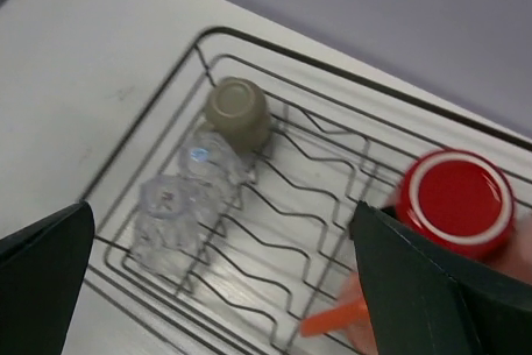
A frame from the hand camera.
The lateral offset of the dish rack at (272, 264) from the gripper fingertips is 3.8 cm to the right.
Depth-wise, along the approach, the dish rack lies in front of the fingers by 12.3 cm.
